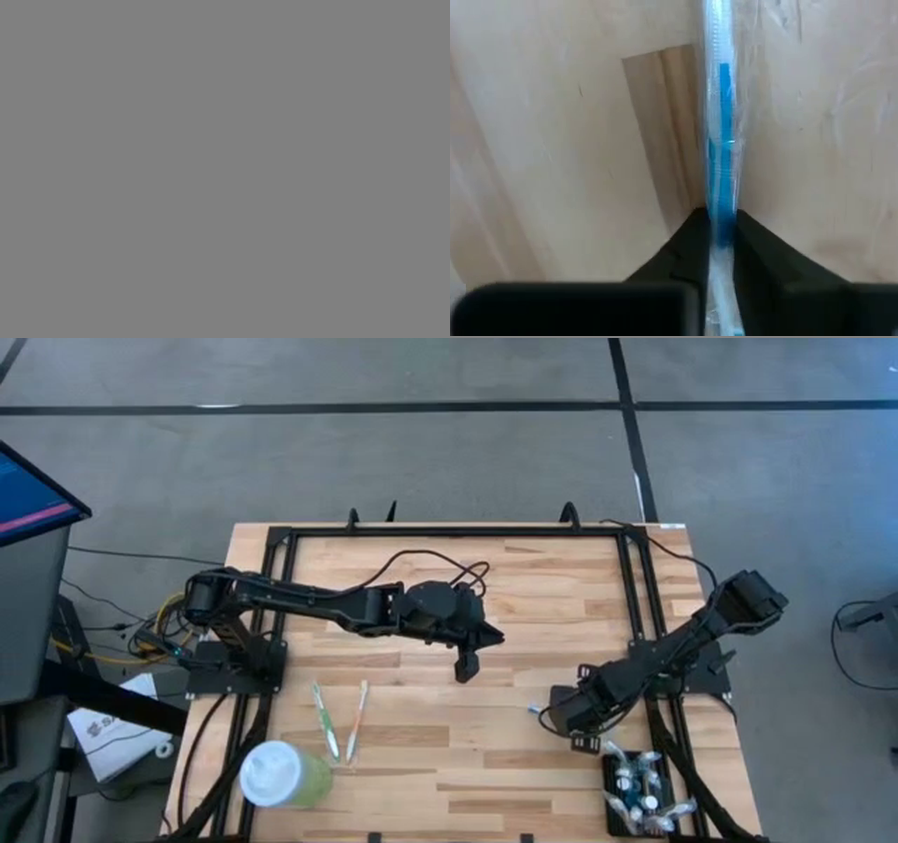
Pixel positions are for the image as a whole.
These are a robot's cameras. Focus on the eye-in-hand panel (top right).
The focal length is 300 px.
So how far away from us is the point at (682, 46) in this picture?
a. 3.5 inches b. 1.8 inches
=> a
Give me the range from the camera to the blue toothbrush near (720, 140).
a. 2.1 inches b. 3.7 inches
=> b
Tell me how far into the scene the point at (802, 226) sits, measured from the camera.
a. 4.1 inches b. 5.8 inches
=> a
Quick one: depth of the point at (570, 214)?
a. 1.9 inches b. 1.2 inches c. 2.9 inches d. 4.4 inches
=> d
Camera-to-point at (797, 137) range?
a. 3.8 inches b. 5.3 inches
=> a
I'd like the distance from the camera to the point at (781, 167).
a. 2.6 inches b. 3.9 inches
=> b
